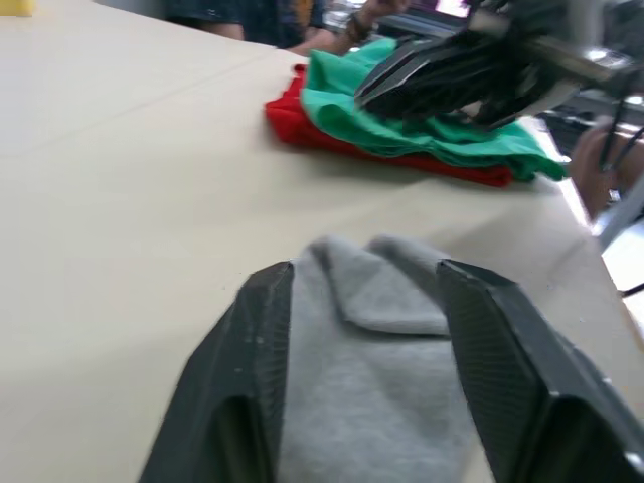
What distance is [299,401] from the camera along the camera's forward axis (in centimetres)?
13.6

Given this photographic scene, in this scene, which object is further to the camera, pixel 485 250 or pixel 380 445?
pixel 485 250

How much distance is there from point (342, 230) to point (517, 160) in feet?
0.71

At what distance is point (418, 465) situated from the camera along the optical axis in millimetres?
126

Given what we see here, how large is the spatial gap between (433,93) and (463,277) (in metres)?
0.13

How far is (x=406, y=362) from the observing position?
0.525ft

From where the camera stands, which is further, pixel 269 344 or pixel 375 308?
pixel 375 308

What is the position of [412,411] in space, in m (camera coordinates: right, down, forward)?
(0.032, 0.061, 0.142)

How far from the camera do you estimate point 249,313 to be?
0.07 m

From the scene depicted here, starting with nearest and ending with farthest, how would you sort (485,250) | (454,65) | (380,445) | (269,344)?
(269,344) → (380,445) → (454,65) → (485,250)

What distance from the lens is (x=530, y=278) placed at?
0.24 meters

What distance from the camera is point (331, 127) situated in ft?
1.01

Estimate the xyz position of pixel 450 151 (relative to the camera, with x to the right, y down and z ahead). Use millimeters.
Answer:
(104, -72, 320)

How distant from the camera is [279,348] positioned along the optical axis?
0.07 metres

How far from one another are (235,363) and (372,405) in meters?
0.09

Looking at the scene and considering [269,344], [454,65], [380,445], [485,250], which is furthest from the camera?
[485,250]

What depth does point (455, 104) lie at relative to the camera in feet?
0.63

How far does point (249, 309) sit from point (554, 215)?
0.33 m

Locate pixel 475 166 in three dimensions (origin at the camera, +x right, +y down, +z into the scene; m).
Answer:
(0.134, -0.065, 0.344)

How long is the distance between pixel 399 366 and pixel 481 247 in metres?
0.13

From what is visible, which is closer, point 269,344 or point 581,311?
point 269,344

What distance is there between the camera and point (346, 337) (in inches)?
6.52

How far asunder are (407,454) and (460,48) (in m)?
0.17
